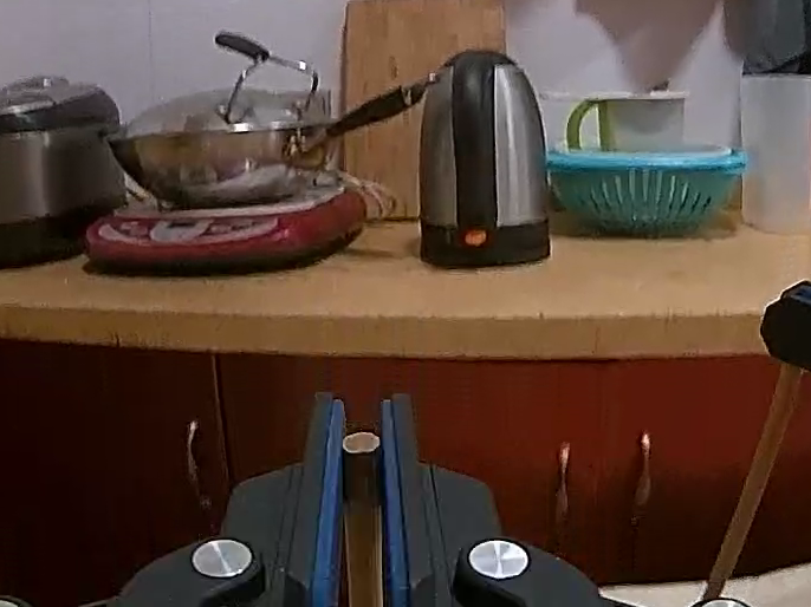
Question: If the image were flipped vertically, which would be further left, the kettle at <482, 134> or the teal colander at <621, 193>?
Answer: The kettle

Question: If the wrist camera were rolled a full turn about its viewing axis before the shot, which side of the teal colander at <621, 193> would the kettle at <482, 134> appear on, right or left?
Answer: Left

